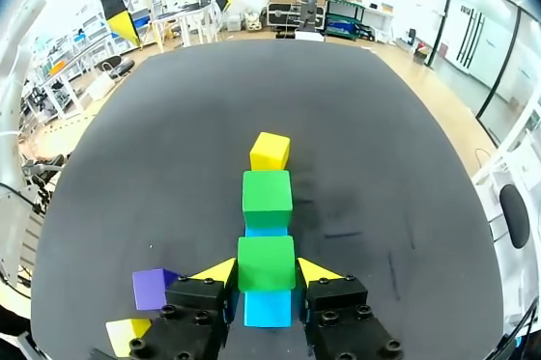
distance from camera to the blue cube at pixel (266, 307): 11.4 centimeters
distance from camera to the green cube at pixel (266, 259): 9.6 centimeters
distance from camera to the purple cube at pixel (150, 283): 11.6 centimeters
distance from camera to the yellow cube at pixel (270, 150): 18.4 centimeters
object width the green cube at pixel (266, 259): 2.8 centimeters
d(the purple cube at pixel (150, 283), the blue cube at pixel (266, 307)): 8.4 centimeters
